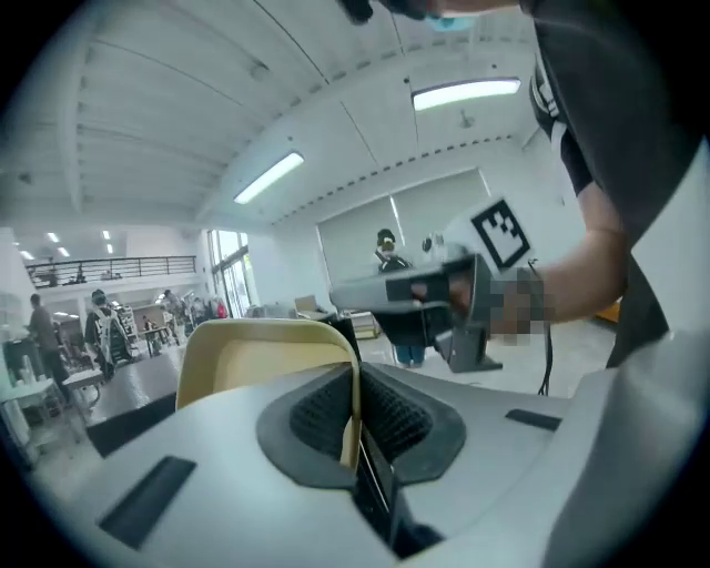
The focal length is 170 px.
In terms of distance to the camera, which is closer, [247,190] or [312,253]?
[247,190]

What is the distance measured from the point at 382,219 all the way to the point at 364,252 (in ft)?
2.59

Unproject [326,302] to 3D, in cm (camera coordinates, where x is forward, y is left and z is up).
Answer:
(385.3, 66.3, -45.3)

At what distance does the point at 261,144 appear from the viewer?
152.2cm

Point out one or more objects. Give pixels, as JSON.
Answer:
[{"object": "container", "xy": [261, 356]}]

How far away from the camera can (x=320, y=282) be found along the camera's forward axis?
3.83 metres

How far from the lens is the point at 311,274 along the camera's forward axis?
12.698 ft

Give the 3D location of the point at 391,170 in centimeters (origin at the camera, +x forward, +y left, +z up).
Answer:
(292.5, -70.7, 223.1)

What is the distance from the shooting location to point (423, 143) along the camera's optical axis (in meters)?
2.20

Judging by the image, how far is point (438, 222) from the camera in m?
3.00

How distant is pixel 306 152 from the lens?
1.95 meters

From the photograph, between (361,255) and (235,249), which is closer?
(361,255)

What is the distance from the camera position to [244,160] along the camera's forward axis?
5.388 feet

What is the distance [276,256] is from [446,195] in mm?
4147

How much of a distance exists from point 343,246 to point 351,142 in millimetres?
2065

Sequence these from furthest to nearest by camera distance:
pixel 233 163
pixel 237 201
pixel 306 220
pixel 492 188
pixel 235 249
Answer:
pixel 235 249 → pixel 306 220 → pixel 492 188 → pixel 237 201 → pixel 233 163

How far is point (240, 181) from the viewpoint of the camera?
2.04 m

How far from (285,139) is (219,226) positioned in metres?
2.21
